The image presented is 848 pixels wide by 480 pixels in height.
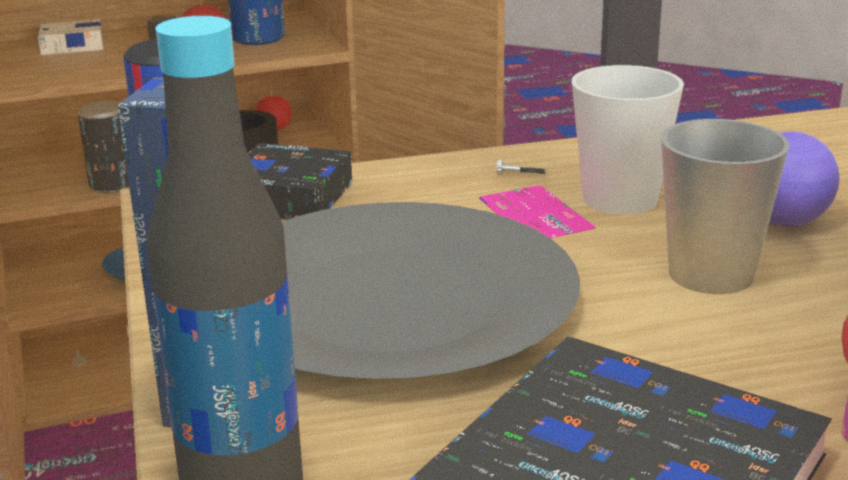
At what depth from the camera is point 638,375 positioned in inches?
24.18

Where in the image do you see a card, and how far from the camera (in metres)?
(538, 211), 0.856 metres

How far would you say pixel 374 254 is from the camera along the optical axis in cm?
79.0

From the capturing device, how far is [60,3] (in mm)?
1801

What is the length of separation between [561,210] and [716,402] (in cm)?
29.1

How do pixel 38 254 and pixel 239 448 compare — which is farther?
pixel 38 254

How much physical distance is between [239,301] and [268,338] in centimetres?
2.6

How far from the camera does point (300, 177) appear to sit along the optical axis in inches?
33.58

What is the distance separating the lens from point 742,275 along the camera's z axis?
0.73 m

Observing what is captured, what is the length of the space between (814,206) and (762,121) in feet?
0.80

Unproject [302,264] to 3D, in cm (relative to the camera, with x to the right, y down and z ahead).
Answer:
(-8.1, 1.6, 77.3)

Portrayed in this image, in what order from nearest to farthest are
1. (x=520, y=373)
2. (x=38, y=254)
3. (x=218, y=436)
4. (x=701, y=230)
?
(x=218, y=436) < (x=520, y=373) < (x=701, y=230) < (x=38, y=254)

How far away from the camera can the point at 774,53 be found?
10.754 feet

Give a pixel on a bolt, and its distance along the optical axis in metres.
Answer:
(517, 169), 0.915 metres

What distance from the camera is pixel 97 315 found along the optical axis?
5.736 ft

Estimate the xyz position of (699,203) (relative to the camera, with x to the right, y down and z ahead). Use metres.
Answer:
(0.168, -0.022, 0.709)

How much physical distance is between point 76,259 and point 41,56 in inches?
13.79

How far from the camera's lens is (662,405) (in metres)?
0.59

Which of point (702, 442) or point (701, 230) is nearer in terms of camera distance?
point (702, 442)
